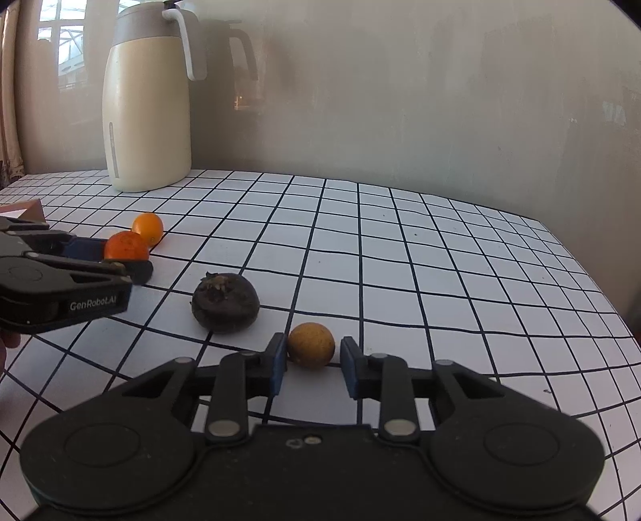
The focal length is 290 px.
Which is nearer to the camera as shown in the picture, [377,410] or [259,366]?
[259,366]

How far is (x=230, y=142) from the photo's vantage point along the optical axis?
0.44 m

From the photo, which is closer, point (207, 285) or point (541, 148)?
point (207, 285)

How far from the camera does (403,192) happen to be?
418 millimetres

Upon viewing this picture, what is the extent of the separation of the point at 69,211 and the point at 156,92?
20.3 cm

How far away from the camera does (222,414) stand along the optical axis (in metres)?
0.06

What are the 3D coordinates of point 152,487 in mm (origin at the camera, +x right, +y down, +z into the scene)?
(-27, 37, 36)

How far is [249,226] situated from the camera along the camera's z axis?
298 millimetres

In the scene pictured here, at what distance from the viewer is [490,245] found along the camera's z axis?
31.4 cm

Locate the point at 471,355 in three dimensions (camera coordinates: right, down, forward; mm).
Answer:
(109, 57, 179)

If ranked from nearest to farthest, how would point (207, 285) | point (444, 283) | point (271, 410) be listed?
point (271, 410) → point (207, 285) → point (444, 283)

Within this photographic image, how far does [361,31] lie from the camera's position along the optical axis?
32.4 cm

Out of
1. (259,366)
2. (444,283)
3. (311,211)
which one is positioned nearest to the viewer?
(259,366)

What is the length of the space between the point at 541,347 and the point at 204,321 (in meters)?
0.25

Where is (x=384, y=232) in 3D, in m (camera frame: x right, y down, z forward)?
(0.076, -0.042, 0.311)

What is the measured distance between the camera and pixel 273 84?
1.265ft

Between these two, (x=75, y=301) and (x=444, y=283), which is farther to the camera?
(x=444, y=283)

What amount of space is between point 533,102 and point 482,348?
434 mm

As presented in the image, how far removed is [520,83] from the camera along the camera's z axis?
0.32 meters

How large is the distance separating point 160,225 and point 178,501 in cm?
25.7

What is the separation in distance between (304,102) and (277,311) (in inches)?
13.48

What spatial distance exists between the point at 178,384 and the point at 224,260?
7.18 inches

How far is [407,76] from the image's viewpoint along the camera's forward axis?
35.5 cm
